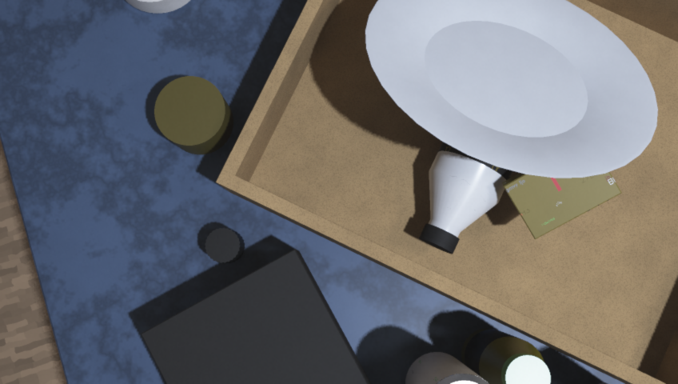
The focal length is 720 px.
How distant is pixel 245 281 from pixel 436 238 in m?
0.153

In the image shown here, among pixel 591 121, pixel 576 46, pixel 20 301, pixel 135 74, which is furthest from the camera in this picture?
pixel 20 301

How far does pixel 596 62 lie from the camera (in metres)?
0.551

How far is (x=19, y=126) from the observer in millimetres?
624

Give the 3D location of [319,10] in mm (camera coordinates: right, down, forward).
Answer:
(-15, -143, 563)

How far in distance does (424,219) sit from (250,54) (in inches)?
8.25

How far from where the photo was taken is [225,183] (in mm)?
544

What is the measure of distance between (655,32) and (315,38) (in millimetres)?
299

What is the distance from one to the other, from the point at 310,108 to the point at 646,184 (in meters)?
0.296

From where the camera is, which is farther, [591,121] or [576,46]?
[576,46]

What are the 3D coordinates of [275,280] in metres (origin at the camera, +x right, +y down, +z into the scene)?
(-0.048, 0.067, 0.544)

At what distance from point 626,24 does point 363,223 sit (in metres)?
0.291

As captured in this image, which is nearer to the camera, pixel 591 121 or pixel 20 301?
pixel 591 121

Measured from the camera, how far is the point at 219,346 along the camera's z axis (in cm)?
53.8

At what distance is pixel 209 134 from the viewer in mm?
576

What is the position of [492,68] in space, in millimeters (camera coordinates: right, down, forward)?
(113, -91, 530)

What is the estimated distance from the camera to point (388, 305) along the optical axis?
1.996 ft

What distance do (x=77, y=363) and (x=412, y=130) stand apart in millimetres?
346

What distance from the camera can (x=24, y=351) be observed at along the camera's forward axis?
1.322 metres

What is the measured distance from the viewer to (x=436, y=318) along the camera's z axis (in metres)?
0.607

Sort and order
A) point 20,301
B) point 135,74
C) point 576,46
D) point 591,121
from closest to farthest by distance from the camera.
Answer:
point 591,121 → point 576,46 → point 135,74 → point 20,301

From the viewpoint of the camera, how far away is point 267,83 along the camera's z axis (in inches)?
21.73
